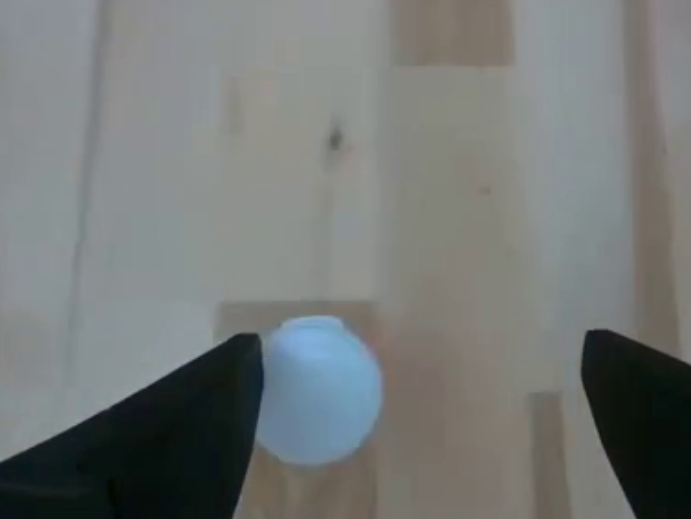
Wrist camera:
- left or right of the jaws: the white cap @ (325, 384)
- Left
